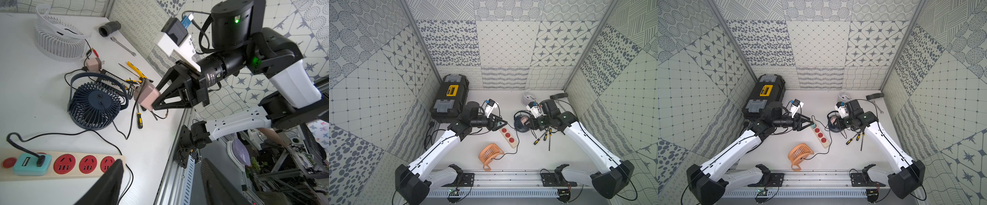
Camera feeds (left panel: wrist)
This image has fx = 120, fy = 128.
remaining stroke from fingertips to the teal USB adapter at column 32, row 163 - 6 centimetres
the teal USB adapter at column 32, row 163 side-to-side offset from the jaws - 22 centimetres left
